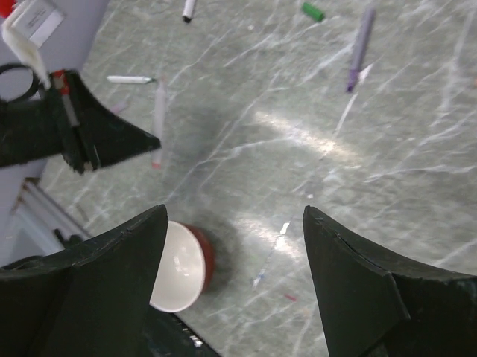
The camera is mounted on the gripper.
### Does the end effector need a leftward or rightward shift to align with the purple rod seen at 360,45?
right

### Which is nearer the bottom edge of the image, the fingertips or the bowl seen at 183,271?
the bowl seen at 183,271

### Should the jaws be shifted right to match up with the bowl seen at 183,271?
no

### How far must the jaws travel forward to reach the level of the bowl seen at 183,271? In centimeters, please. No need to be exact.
about 8 cm

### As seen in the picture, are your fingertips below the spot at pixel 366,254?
no

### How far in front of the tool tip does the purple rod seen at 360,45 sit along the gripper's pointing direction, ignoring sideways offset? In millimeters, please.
about 262 mm

